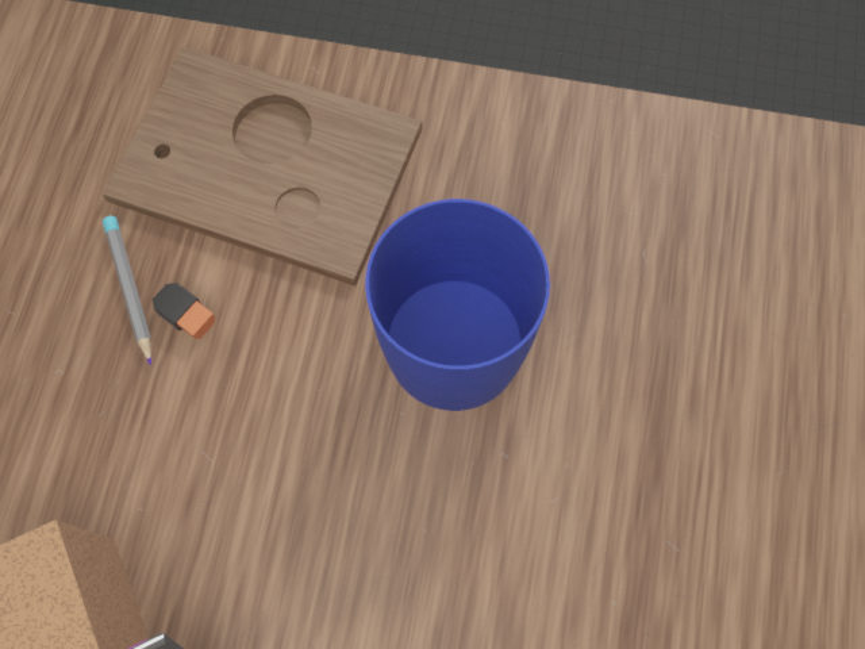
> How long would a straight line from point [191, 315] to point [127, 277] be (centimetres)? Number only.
5.4
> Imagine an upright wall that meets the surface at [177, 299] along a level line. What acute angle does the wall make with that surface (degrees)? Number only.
90
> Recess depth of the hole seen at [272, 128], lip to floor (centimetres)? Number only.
1.0
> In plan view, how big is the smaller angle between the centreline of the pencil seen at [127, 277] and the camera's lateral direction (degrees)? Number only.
69
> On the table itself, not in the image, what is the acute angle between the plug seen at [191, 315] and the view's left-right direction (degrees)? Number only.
37
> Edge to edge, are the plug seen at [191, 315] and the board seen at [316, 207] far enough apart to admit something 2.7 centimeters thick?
Yes.
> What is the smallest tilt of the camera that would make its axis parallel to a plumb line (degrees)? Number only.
20
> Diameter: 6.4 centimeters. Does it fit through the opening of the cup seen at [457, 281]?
Yes.
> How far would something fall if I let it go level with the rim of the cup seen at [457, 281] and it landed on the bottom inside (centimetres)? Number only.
10.1
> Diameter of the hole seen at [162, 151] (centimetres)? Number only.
1.1
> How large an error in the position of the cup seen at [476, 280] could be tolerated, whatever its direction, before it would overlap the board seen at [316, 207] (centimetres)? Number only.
3.2
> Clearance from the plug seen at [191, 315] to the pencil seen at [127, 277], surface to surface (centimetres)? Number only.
0.8
